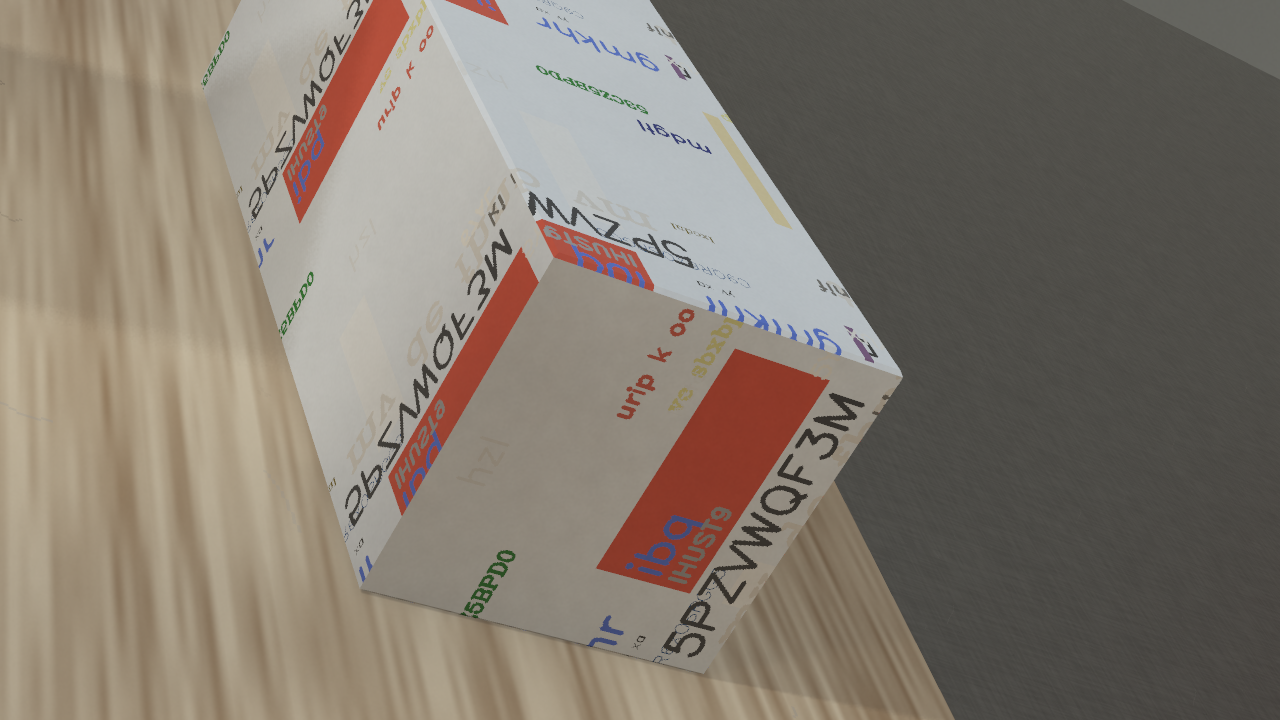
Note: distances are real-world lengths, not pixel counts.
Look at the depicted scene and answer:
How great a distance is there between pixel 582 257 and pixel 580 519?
0.053 meters

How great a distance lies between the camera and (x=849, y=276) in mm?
2888

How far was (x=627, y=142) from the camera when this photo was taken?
436 millimetres

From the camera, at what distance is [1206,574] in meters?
2.660

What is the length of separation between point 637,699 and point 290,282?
0.113 m

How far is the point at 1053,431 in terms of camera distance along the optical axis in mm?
2798

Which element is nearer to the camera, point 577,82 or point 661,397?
point 661,397

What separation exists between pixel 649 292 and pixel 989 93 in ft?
12.446

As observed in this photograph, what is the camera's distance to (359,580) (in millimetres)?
401

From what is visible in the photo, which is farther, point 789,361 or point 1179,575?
point 1179,575

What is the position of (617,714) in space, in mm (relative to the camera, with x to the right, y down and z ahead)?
(-4, 62, 410)

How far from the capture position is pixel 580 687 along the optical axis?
1.350 feet

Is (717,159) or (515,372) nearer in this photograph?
(515,372)

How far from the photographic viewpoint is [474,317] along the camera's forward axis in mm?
391

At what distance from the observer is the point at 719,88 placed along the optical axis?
10.748 feet

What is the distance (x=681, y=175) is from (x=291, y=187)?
9.0 cm

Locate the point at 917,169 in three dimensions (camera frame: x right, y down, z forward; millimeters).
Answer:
(410, -281, 3452)
